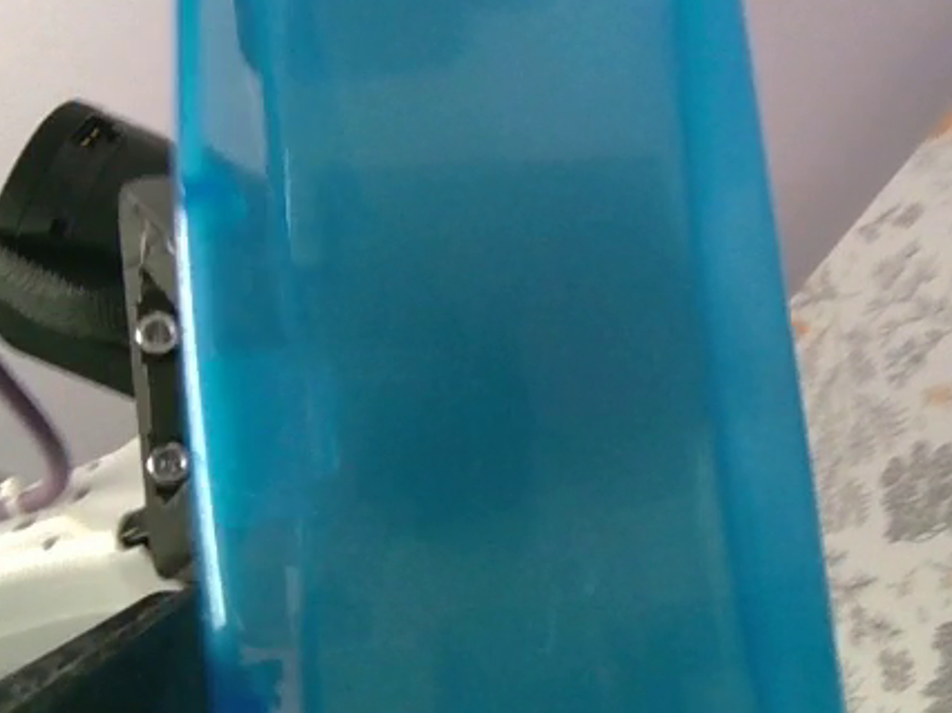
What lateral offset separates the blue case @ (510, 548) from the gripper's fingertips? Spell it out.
Left: twelve millimetres

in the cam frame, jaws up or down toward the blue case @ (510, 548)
Up

